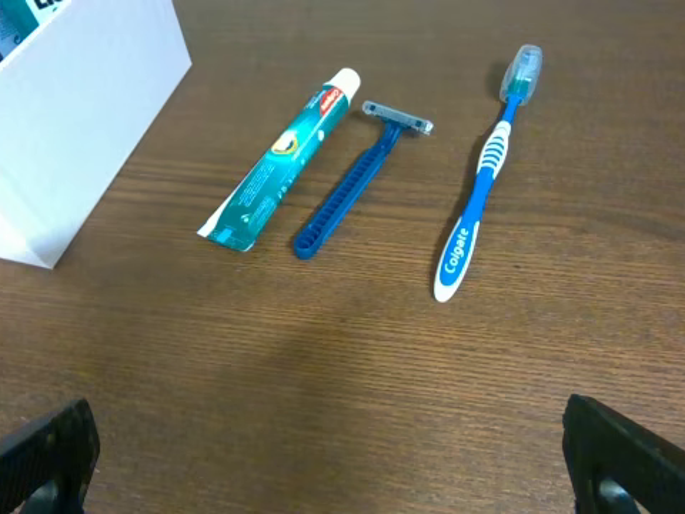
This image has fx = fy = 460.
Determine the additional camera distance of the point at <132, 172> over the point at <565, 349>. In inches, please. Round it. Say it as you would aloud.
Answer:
three inches
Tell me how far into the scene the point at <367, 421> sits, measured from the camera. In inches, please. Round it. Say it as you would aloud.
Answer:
eight inches
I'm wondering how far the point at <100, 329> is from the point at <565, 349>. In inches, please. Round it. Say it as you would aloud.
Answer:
nine inches
